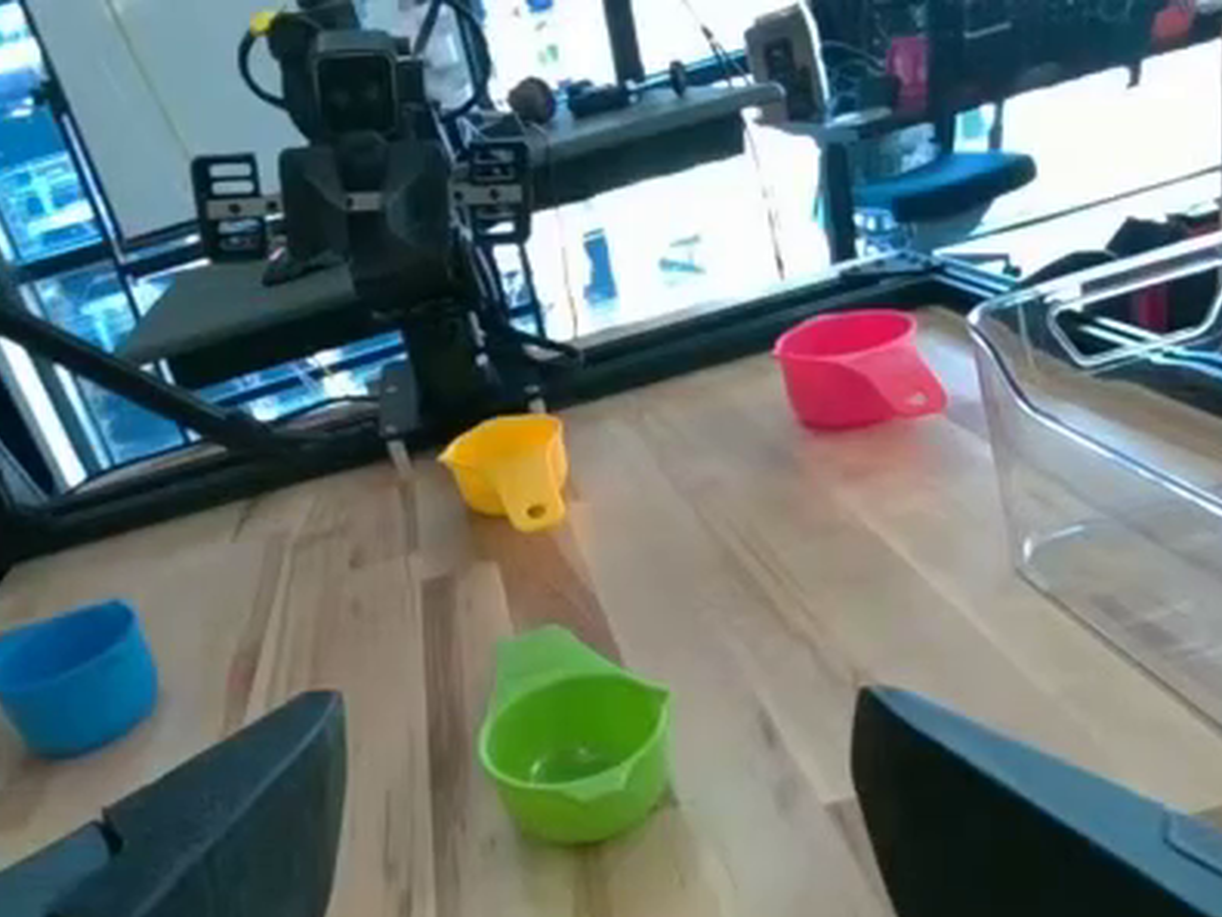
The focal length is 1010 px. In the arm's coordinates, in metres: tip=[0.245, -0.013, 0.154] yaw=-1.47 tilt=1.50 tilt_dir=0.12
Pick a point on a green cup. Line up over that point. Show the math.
Green cup: at (575, 724)
Where the gripper would land: below the image
Error right in the image: about -0.026 m
Error up in the image: about 0.226 m
Image right, in the arm's axes = (cos(yaw), sin(yaw)) = (cos(-1.47), sin(-1.47)) = (0.101, -0.995)
Image up, in the arm's axes = (-sin(yaw), cos(yaw)) = (0.995, 0.101)
Move = error right * image right + error up * image up = -0.026 * (0.101, -0.995) + 0.226 * (0.995, 0.101) = (0.222, 0.049) m
Target = tip + move = (0.245, -0.013) + (0.222, 0.049) = (0.467, 0.036) m
Distance to move = sqrt(0.222^2 + 0.049^2) = 0.227 m
Lined up before the move (within 0.02 m)? 0.227 >= 0.02, so no
